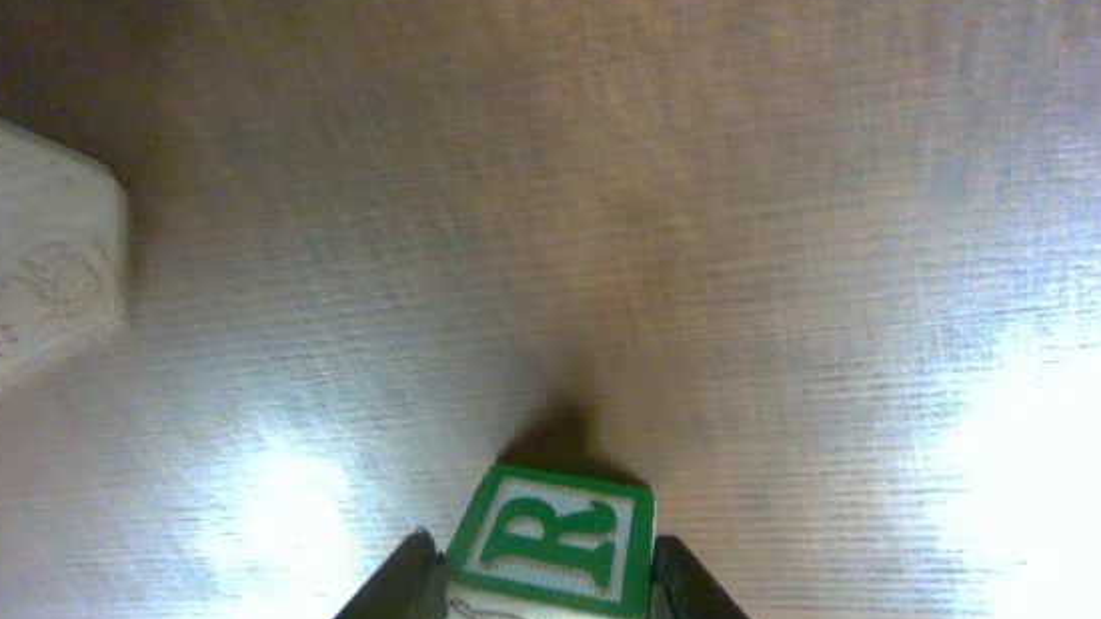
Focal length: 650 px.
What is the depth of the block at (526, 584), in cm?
8.3
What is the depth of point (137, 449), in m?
0.132
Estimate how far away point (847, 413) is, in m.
0.099
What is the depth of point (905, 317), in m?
0.091
